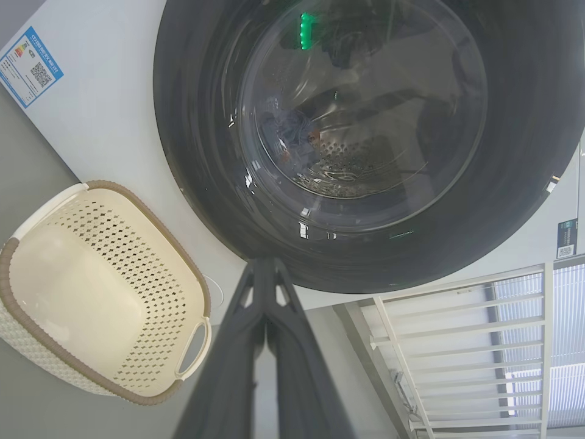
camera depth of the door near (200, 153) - 38.8 cm.
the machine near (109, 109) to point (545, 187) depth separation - 7.0 cm.
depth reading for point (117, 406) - 45.8 cm.
